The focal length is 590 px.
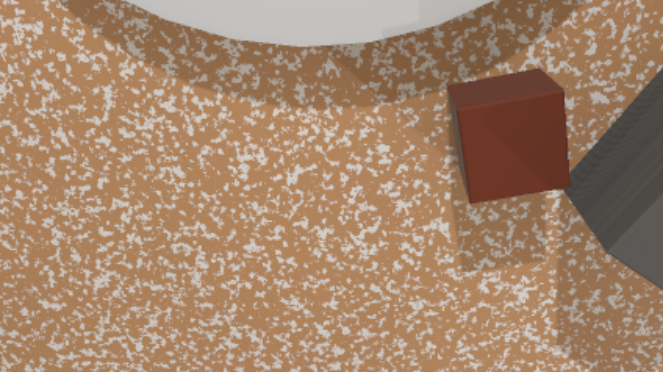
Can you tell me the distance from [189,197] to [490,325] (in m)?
0.125

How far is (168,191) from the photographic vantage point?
218mm

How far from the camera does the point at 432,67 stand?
193 mm

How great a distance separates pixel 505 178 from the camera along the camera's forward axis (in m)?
0.173

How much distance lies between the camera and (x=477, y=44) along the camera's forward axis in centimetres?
18.9

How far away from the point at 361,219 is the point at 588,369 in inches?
4.47

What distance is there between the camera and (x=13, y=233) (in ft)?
0.758

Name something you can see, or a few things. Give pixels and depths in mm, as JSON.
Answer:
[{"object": "cube", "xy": [510, 135], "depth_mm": 168}]

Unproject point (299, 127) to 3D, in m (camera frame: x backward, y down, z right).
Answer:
(-0.205, -0.020, -0.011)

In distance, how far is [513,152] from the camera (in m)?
0.170

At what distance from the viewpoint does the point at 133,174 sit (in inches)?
8.54

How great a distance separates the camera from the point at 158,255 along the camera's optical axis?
22.9 cm

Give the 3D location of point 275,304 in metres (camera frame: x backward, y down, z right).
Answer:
(-0.233, 0.046, -0.022)

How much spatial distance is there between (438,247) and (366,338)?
5.0cm
